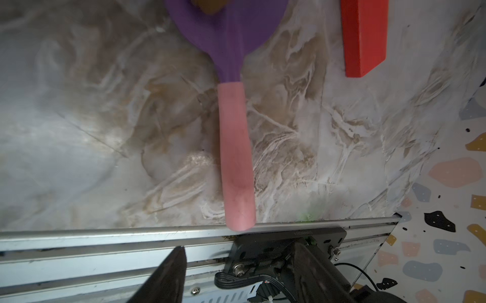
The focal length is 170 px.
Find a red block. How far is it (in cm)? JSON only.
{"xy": [363, 14], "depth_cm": 12.1}
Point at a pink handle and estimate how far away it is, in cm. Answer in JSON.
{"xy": [237, 164], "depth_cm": 11.7}
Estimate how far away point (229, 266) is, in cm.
18.7
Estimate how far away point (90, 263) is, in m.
0.13
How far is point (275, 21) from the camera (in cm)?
10.1
